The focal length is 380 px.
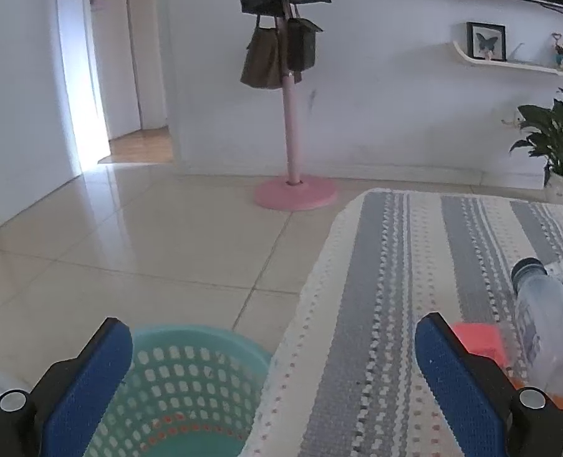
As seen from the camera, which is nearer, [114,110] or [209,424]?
[209,424]

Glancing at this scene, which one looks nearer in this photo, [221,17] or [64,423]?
[64,423]

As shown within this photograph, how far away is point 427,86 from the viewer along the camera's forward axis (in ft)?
5.042

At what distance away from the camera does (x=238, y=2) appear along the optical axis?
155.4 centimetres

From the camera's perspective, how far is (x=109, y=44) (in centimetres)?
275.1

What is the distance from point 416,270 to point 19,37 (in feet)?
7.265

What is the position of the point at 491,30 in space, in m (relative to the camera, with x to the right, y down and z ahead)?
(0.921, -0.854, 1.325)

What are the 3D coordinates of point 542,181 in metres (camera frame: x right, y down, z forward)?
(1.275, -0.218, 1.547)

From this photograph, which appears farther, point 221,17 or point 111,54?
point 111,54

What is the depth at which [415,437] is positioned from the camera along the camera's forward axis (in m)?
0.229

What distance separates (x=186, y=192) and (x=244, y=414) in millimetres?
1461

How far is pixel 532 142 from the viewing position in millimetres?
1329

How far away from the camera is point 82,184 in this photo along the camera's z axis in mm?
2034

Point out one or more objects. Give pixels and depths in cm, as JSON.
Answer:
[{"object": "coat rack", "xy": [290, 132], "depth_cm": 155.1}, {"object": "teal basket", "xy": [168, 428], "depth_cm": 48.2}, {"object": "bottle", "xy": [548, 335], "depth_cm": 24.8}]

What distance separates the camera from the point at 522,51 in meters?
1.331

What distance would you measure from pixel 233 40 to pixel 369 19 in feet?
2.096

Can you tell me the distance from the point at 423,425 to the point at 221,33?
180.7cm

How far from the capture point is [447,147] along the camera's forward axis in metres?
1.634
